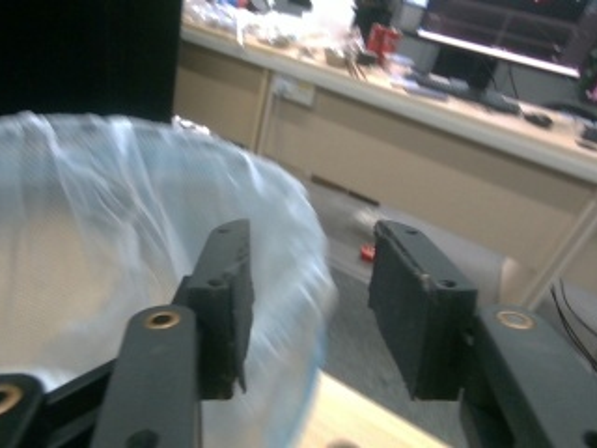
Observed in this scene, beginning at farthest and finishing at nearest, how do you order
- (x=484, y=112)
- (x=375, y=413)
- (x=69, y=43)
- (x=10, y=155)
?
(x=484, y=112) > (x=69, y=43) > (x=375, y=413) > (x=10, y=155)

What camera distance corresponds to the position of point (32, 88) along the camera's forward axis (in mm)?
945

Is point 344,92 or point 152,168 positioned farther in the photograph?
point 344,92

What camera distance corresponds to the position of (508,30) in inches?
56.93

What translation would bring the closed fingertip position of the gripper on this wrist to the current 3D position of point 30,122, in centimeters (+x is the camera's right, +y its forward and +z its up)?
(-17.9, 14.3, 7.4)

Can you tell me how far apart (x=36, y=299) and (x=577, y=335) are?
1895 mm

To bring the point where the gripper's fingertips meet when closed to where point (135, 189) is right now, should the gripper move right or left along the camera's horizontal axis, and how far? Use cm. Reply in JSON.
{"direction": "left", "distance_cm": 12.6}

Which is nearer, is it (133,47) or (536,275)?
(133,47)

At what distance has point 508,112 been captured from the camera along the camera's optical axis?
1411mm

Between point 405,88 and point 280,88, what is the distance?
43.8cm

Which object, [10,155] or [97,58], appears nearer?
[10,155]

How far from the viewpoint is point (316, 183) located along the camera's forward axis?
224.6 centimetres

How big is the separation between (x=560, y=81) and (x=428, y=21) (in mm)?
537

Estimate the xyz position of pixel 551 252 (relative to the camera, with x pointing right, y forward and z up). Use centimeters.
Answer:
(81.3, 135.0, -9.4)

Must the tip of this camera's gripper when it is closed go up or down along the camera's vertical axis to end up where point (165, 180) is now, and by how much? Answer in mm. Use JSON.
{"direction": "up", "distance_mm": 40}

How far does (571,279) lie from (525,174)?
37.9 centimetres

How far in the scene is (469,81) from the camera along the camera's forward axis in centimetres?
159.2

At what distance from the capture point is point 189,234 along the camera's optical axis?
31.0 centimetres

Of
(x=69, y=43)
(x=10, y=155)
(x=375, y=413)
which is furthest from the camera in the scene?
(x=69, y=43)

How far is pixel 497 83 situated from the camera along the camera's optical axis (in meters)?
1.633

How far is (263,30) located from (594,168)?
116.5cm

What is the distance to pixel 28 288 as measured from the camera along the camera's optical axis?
0.968 feet

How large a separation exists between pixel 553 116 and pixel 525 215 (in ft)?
1.423

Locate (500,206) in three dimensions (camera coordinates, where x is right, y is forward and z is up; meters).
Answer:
(0.658, 1.359, 0.058)

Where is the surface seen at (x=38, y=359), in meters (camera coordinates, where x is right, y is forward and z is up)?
(-0.207, 0.309, -0.108)

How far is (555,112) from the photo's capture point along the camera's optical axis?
1542 millimetres

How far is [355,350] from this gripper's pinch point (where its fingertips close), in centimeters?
132.9
